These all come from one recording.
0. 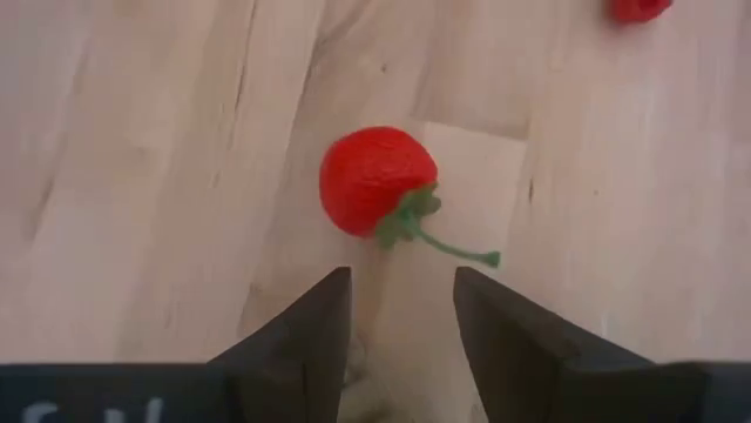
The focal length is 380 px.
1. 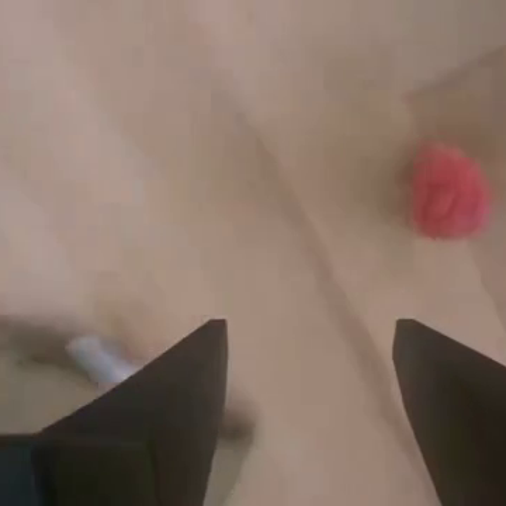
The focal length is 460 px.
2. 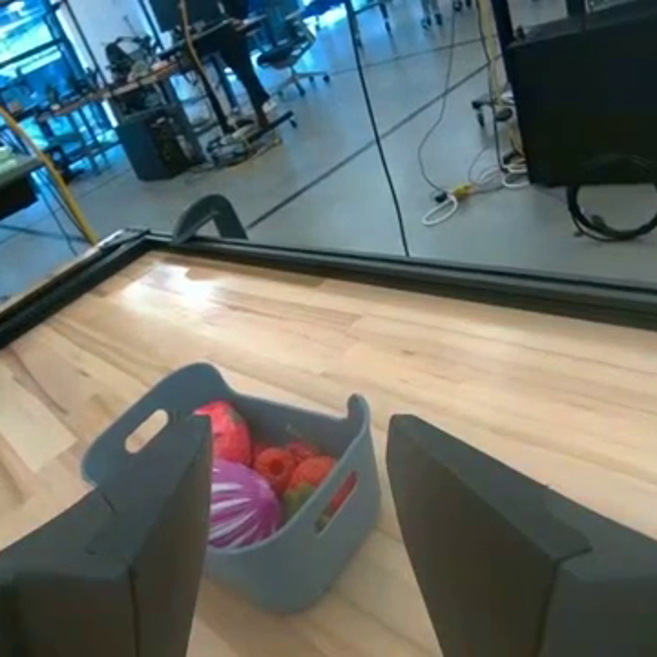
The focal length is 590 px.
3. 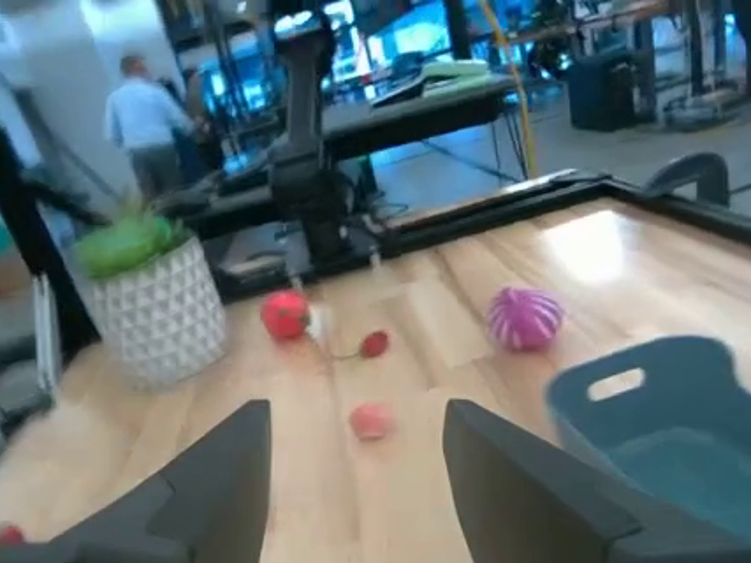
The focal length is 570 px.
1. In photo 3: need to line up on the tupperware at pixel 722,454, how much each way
right 20.9 cm / down 11.8 cm
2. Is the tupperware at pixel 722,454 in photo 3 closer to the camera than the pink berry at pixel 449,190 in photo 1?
no
